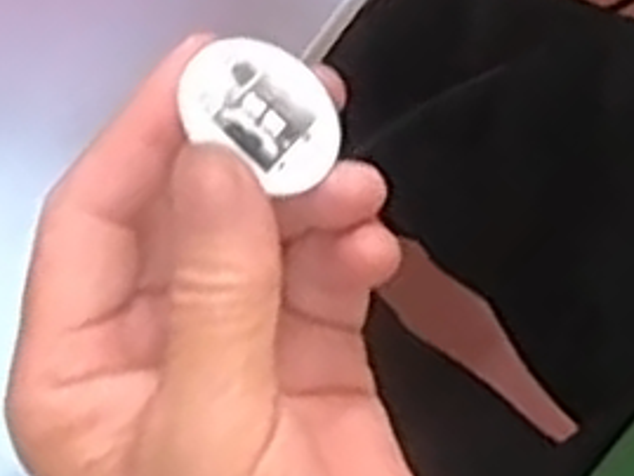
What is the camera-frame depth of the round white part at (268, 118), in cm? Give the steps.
Opposite edges: (188, 60), (336, 164)
True size across the view: about 3.5 cm
Size in the image = sqrt((336 - 188)^2 + (164 - 60)^2) = 181 px
Focal length: about 1410 px
Distance from the camera = focal length * true size / size in the image = 1410 * 3.5 / 181 = 27.3 cm
